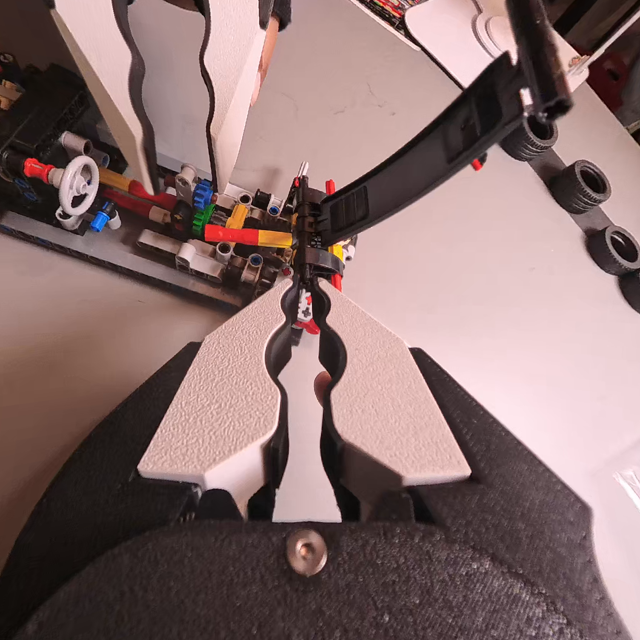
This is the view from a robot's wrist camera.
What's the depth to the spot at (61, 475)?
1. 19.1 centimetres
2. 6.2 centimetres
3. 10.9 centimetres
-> 2.
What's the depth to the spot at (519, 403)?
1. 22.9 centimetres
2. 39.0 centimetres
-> 1.
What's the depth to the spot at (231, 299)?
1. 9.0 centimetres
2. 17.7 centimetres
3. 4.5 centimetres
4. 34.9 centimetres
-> 2.
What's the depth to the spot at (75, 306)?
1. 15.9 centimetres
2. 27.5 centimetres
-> 1.
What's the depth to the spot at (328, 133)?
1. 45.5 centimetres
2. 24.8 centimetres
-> 2.
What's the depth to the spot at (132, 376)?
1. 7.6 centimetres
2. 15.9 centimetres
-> 2.
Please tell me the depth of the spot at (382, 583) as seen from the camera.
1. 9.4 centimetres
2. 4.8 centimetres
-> 2.
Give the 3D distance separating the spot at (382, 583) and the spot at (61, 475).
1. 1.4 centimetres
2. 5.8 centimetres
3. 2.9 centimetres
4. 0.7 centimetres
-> 2.
